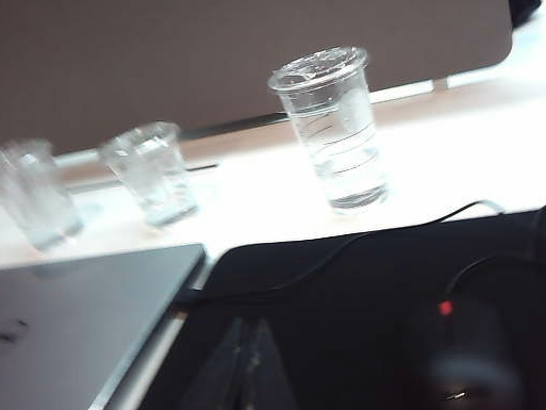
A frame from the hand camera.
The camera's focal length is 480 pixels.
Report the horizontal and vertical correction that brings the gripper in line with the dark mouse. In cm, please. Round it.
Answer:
right by 9 cm and down by 14 cm
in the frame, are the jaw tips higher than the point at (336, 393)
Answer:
yes
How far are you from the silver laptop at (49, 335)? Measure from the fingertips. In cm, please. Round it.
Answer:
roughly 41 cm
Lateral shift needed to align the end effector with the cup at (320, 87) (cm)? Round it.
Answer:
right by 2 cm
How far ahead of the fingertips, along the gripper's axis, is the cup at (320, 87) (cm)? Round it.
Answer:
roughly 32 cm
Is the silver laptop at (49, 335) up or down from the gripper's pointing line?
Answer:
down
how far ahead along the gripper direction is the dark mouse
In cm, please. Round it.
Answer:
roughly 9 cm
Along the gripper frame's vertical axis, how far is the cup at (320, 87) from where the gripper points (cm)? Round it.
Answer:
down by 9 cm
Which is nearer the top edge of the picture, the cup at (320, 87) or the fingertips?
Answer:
the cup at (320, 87)
